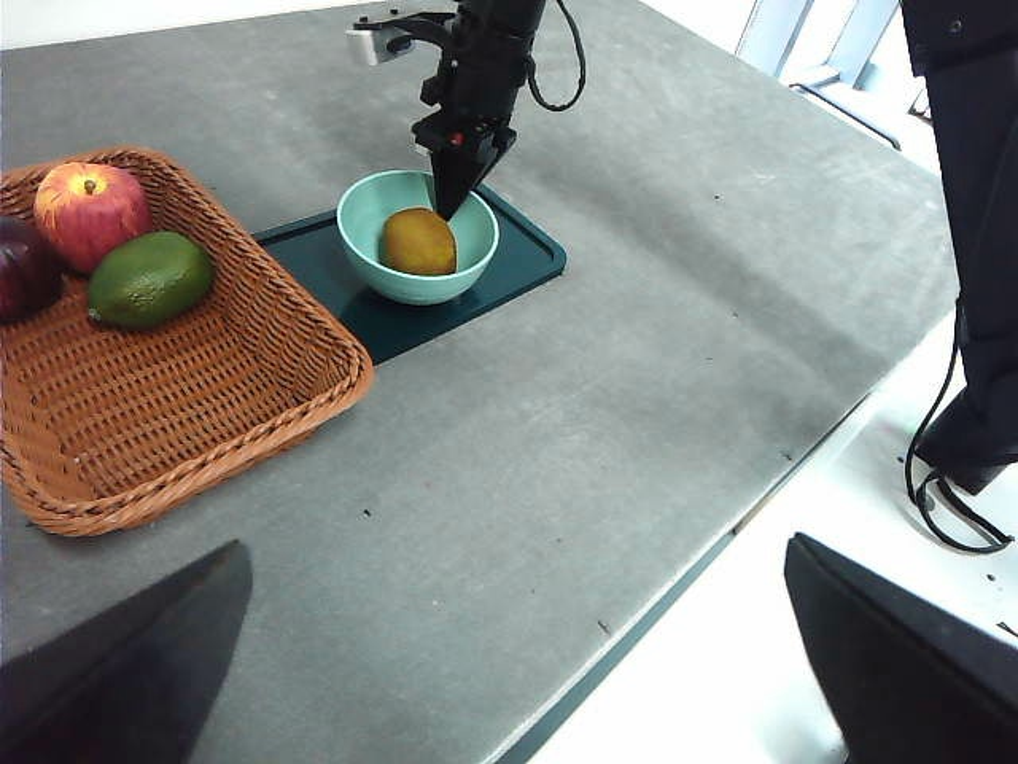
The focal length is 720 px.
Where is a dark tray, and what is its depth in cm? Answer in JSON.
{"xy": [528, 258], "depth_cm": 64.8}
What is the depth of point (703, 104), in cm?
95.3
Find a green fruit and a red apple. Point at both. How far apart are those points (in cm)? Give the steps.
Green fruit: pixel (156, 274), depth ≈ 46.3 cm
Red apple: pixel (89, 206), depth ≈ 46.5 cm
Difference in the image plane ≈ 6.2 cm
Depth difference = 46.5 - 46.3 = 0.2 cm
Distance = √(difference in the image plane² + depth difference²) = √(6.2² + 0.2²) = 6.2 cm
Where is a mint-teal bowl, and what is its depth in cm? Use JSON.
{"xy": [379, 194], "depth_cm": 57.2}
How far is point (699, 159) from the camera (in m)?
0.85
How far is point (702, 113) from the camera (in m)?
0.93
